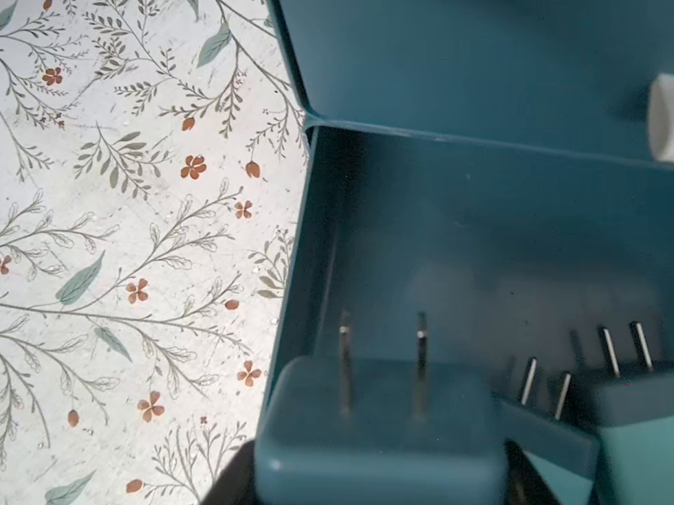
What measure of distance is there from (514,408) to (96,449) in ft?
0.739

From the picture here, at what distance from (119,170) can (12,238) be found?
7.2cm

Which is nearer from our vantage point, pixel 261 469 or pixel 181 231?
pixel 261 469

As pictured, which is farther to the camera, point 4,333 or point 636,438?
point 4,333

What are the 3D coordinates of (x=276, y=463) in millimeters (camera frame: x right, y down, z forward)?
(-9, 32, 82)

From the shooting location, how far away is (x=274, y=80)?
0.325m

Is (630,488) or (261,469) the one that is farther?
(630,488)

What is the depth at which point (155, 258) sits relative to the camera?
0.299 meters

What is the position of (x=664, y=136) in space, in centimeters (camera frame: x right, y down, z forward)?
(6.8, -2.2, 8.7)

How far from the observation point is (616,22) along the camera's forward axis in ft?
0.270

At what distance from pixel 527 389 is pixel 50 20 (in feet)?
1.304

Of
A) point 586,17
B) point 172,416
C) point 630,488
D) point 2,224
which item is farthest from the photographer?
point 2,224

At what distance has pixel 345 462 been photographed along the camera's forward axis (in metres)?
0.081

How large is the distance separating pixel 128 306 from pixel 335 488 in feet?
0.803

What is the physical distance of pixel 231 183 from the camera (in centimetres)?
30.7

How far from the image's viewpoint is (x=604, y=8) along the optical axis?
8.0cm

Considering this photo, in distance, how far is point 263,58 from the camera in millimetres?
330

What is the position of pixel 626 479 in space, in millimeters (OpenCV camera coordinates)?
(98, 71, 153)

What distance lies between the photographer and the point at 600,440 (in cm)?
15.7

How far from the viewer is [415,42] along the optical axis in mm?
100

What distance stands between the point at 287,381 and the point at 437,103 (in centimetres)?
7.3

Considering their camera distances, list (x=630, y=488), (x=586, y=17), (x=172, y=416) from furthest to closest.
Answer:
(x=172, y=416), (x=630, y=488), (x=586, y=17)

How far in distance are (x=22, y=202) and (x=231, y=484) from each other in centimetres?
30.2
